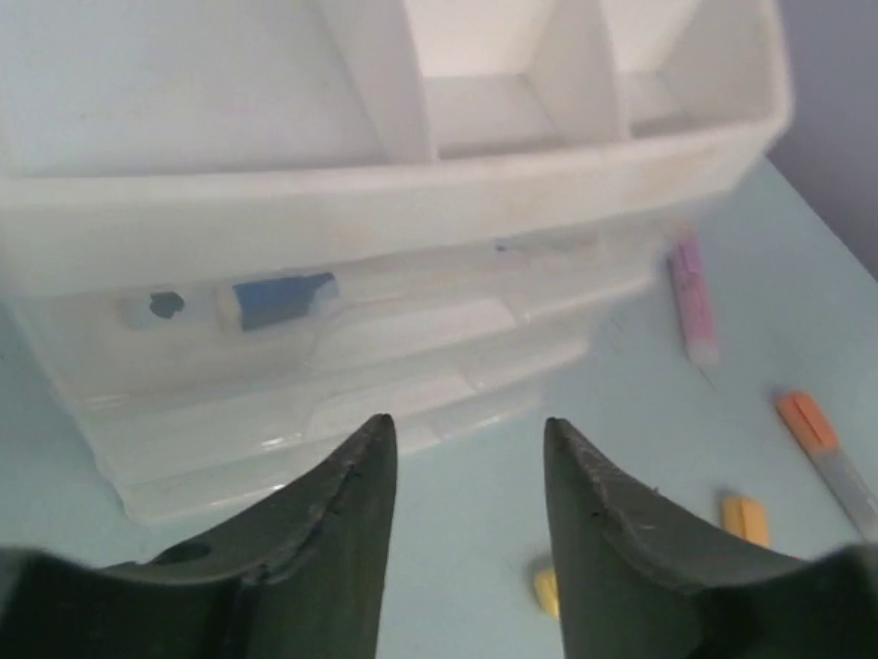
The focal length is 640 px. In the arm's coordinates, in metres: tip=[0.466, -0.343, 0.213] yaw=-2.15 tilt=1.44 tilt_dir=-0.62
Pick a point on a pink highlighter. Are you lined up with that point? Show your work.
Pink highlighter: pixel (692, 313)
Where the gripper would land if lowered straight down: (351, 598)
Offset right in the picture ≈ 0.226 m
Offset up in the picture ≈ 0.205 m
Picture right, in the arm's axes = (cos(yaw), sin(yaw)) = (cos(-2.15), sin(-2.15)) = (-0.547, -0.837)
Picture up, in the arm's axes = (-sin(yaw), cos(yaw)) = (0.837, -0.547)
Move = offset right × picture right + offset up × picture up = 0.226 × (-0.547, -0.837) + 0.205 × (0.837, -0.547) = (0.048, -0.301) m
New position = tip + move = (0.466, -0.343) + (0.048, -0.301) = (0.514, -0.644) m
Length of the move = √(0.048² + (-0.301)²) = 0.305 m
Lined up (within 0.02 m)? 0.305 ≥ 0.02, so no
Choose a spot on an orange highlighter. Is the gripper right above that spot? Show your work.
Orange highlighter: pixel (810, 427)
Where the gripper would land if lowered straight down: (351, 598)
Offset right in the picture ≈ 0.303 m
Offset up in the picture ≈ 0.123 m
Picture right, in the arm's axes = (cos(yaw), sin(yaw)) = (cos(-2.15), sin(-2.15)) = (-0.547, -0.837)
Picture up, in the arm's axes = (-sin(yaw), cos(yaw)) = (0.837, -0.547)
Move = offset right × picture right + offset up × picture up = 0.303 × (-0.547, -0.837) + 0.123 × (0.837, -0.547) = (-0.063, -0.321) m
New position = tip + move = (0.466, -0.343) + (-0.063, -0.321) = (0.403, -0.664) m
Length of the move = √((-0.063)² + (-0.321)²) = 0.327 m
Lined up (within 0.02 m)? 0.327 ≥ 0.02, so no
